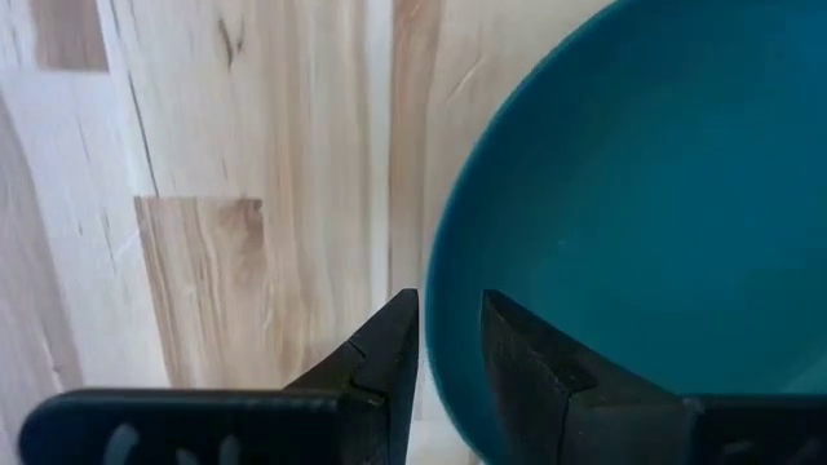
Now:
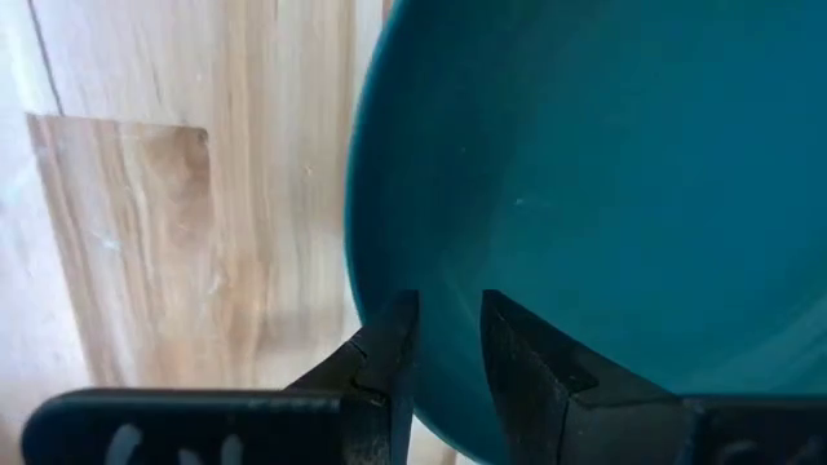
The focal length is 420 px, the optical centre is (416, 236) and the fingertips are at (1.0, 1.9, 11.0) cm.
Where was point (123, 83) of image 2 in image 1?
[200, 170]
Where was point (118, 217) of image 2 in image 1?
[195, 269]
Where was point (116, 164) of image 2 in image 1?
[195, 229]
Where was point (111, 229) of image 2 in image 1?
[190, 278]
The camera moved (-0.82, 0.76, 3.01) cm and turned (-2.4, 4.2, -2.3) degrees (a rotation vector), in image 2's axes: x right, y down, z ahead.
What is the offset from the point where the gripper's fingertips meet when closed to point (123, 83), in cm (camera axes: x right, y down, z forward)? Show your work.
Same point in image 1: (200, 170)
Lens distortion: small
Corrected for the turn = (200, 170) rotated by (2.4, -4.2, 2.3) degrees = (161, 139)
Disparity in y = 139 − 83 = 56 px
Pixels from centre = 139 − 236 = -97 px
Depth = (focal length × move down − pixels from centre × move ahead) ÷ disparity = (420 × 0.76 − (-97) × 3.01) ÷ 56 = (319.2 − (-291.97)) ÷ 56 = 611.17 ÷ 56 = 10.9 cm
Right of the camera = (x − centre x) × depth ÷ focal length = (123 − 416) × 10.9 ÷ 420 = -7.6 cm
Down from the camera = (y − centre y) × depth ÷ focal length = (83 − 236) × 10.9 ÷ 420 = -4.0 cm
From the fingertips = (right, down, depth) − fingertips = (-7.6, -4.0, 10.9) − (1.0, 1.9, 11.0) = (-8.6, -5.9, -0.1) cm
Between the fingers? no
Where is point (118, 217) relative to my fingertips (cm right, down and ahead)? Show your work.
Same point in image 1: (195, 269)
Lens distortion: small
Corrected for the turn = (195, 269) rotated by (2.4, -4.2, 2.3) degrees = (154, 242)
Disparity in x = 154 − 118 = 36 px
Pixels from centre = 154 − 416 = -262 px
Depth = (focal length × move right − pixels from centre × move ahead) ÷ disparity = (420 × (-0.82) − (-262) × 3.01) ÷ 36 = (-344.4 − (-788.62)) ÷ 36 = 444.22 ÷ 36 = 12.3 cm
Right of the camera = (x − centre x) × depth ÷ focal length = (118 − 416) × 12.3 ÷ 420 = -8.7 cm
Down from the camera = (y − centre y) × depth ÷ focal length = (217 − 236) × 12.3 ÷ 420 = -0.6 cm
From the fingertips = (right, down, depth) − fingertips = (-8.7, -0.6, 12.3) − (1.0, 1.9, 11.0) = (-9.7, -2.5, 1.3) cm
Between the fingers? no
